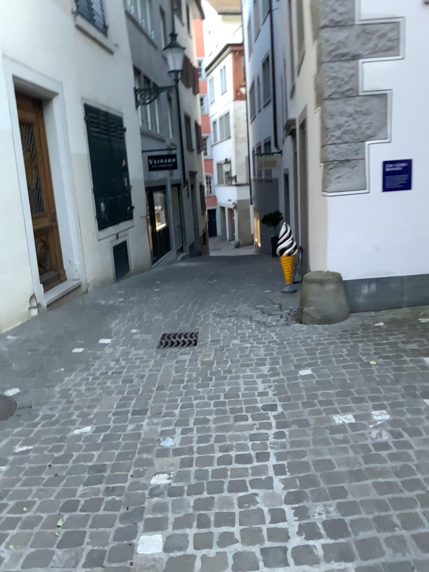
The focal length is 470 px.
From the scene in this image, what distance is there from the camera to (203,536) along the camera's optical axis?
181 cm

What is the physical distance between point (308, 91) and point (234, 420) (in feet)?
10.8

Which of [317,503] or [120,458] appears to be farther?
[120,458]

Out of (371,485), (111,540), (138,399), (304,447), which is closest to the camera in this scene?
(111,540)

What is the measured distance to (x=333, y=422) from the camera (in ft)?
8.34

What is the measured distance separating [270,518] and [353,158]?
3468 mm

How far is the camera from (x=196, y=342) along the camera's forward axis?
14.1 ft

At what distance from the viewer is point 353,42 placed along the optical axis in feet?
13.8

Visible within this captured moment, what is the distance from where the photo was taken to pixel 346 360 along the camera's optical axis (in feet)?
11.3

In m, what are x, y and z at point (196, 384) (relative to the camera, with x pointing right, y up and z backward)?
(-0.12, -0.73, -3.31)

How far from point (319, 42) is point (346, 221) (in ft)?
5.31

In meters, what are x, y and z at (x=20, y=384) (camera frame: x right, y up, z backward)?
(-1.43, -0.77, -3.51)

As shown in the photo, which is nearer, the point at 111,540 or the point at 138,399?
the point at 111,540

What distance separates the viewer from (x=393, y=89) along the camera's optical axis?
4277 mm

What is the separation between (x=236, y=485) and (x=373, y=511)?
581 mm

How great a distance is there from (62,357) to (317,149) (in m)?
2.98

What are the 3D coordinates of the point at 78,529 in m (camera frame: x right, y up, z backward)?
(-0.55, -1.01, -1.91)

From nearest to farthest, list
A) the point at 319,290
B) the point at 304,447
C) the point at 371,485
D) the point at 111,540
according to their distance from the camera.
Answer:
the point at 111,540
the point at 371,485
the point at 304,447
the point at 319,290

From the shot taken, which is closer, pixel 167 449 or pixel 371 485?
pixel 371 485

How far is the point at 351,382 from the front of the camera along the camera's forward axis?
305 centimetres

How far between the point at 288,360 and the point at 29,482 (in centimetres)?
200

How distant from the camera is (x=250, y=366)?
11.7ft

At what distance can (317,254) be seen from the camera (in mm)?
4664
